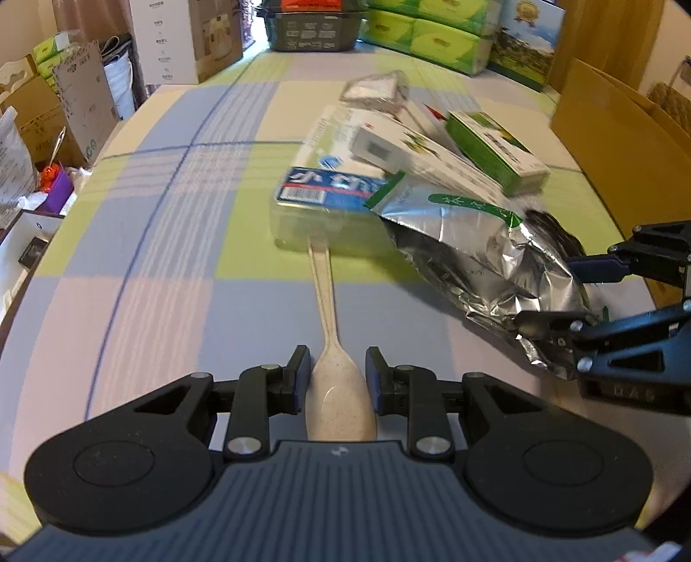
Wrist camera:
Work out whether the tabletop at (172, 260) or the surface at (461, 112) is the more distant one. the surface at (461, 112)
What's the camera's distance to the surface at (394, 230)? 6.8 inches
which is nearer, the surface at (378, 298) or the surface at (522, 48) the surface at (378, 298)
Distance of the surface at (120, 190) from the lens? 10.1 inches
